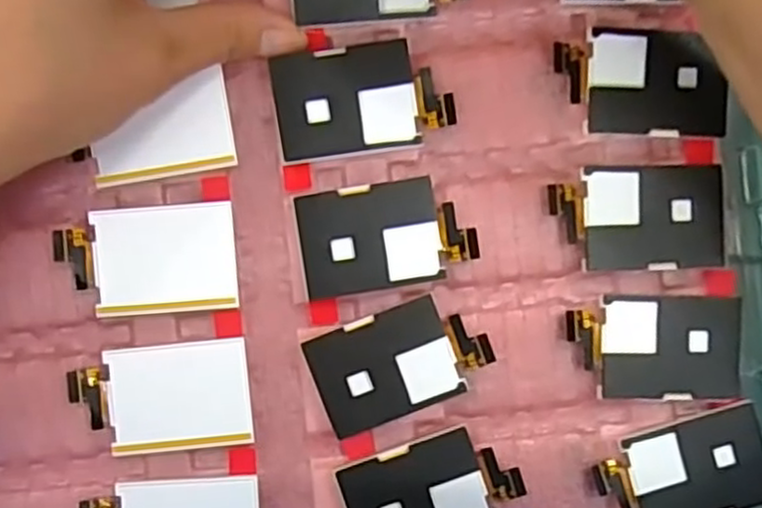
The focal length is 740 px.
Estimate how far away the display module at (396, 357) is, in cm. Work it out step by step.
Edges: (320, 400), (486, 335)
Physical size ~ 5.9 cm
Apparent size = sqrt((486 - 320)**2 + (400 - 335)**2) = 178 px
Distance from the camera = focal length * physical size / apparent size = 740 * 5.9 / 178 = 24.5 cm
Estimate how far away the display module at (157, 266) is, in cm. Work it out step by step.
Edges: (52, 245), (234, 232)
Physical size ~ 6.0 cm
Apparent size = sqrt((234 - 52)**2 + (245 - 232)**2) = 182 px
Distance from the camera = focal length * physical size / apparent size = 740 * 6.0 / 182 = 24.4 cm
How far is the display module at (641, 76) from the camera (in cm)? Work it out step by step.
Edges: (554, 69), (723, 76)
Physical size ~ 5.6 cm
Apparent size = sqrt((723 - 554)**2 + (76 - 69)**2) = 169 px
Distance from the camera = focal length * physical size / apparent size = 740 * 5.6 / 169 = 24.5 cm
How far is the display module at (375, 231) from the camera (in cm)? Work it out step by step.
Edges: (301, 259), (477, 231)
Physical size ~ 5.9 cm
Apparent size = sqrt((477 - 301)**2 + (259 - 231)**2) = 178 px
Distance from the camera = focal length * physical size / apparent size = 740 * 5.9 / 178 = 24.5 cm
